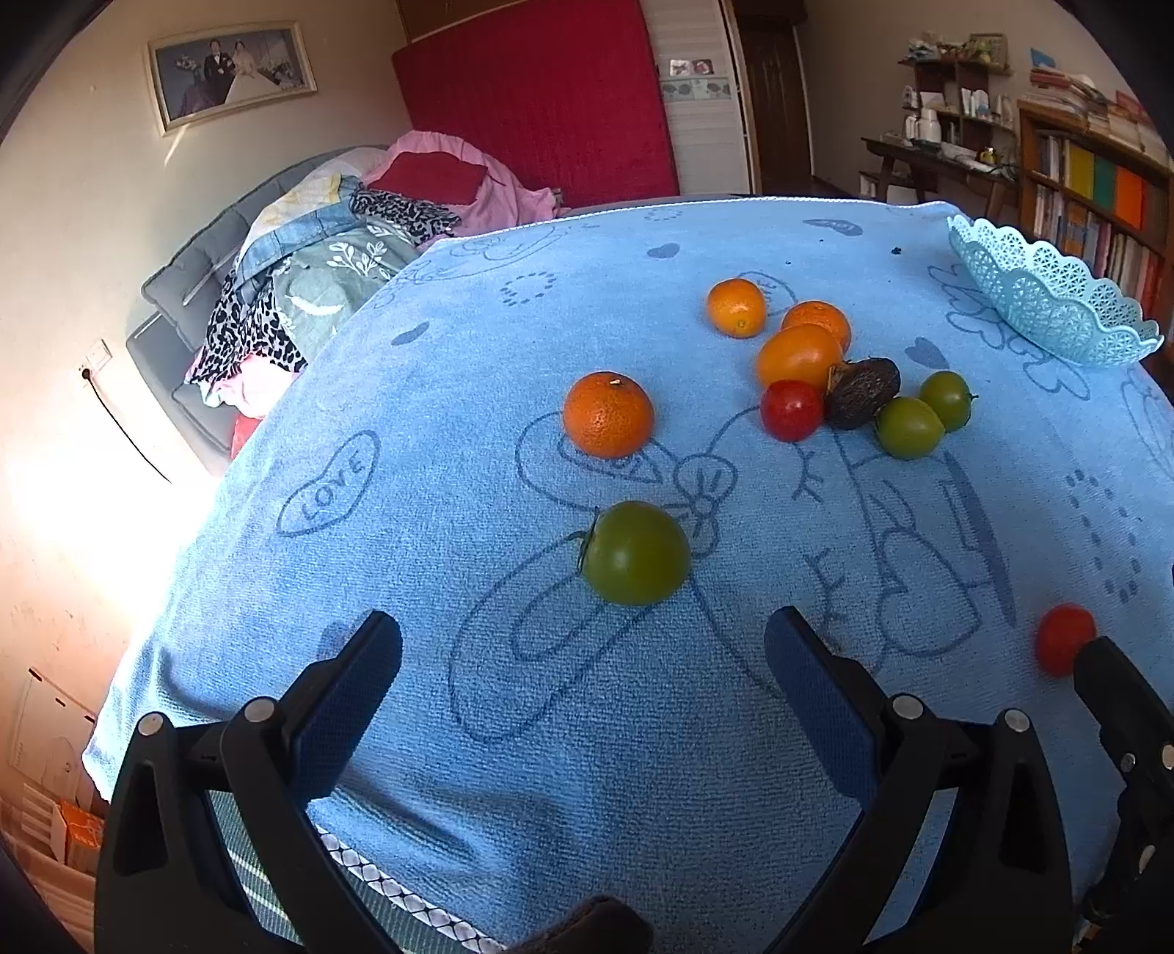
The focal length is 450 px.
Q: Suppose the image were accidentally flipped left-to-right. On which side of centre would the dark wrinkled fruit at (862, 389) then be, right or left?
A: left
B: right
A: A
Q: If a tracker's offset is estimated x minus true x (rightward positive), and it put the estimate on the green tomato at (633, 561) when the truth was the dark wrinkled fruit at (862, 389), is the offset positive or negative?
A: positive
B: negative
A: B
